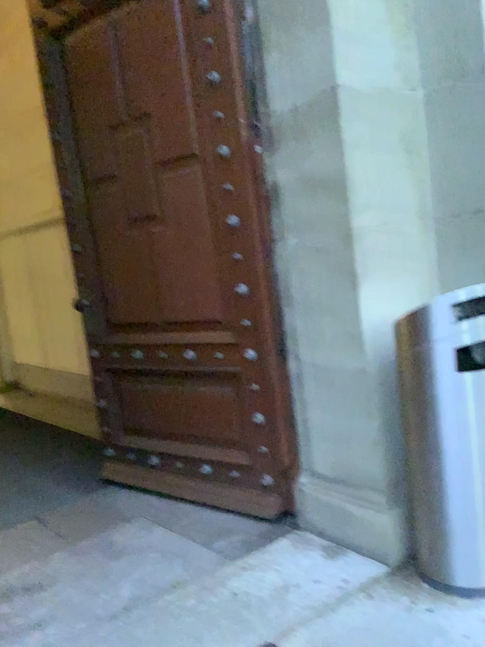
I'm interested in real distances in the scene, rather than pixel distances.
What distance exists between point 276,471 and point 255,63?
1786mm

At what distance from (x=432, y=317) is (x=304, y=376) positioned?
80cm

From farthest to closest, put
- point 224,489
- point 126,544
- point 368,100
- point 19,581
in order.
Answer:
point 224,489
point 126,544
point 19,581
point 368,100

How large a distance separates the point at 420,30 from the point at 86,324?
2379 mm

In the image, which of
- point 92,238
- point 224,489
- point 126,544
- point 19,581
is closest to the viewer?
point 19,581

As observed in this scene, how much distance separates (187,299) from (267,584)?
140cm

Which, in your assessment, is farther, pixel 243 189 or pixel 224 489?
pixel 224 489

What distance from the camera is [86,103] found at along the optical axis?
3.48 metres

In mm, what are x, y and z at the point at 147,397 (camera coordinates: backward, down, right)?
(-3563, 404, -515)

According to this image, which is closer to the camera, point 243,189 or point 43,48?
point 243,189

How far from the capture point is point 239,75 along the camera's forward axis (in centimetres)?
275

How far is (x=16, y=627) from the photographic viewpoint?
235 centimetres

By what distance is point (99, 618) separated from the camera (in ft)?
7.69

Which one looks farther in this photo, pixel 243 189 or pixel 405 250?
pixel 243 189

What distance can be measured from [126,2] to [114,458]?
2.43 metres

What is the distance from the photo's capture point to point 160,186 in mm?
3206

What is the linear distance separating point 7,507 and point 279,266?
2.12 metres

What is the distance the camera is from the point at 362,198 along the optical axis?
239cm

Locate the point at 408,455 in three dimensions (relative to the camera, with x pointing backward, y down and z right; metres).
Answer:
(-2.37, 0.48, 0.60)

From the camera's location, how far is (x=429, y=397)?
2160mm

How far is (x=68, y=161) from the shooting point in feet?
12.0

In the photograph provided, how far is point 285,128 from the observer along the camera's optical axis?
2589mm

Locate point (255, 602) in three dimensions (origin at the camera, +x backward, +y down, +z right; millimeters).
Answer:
(-2295, 978, 44)
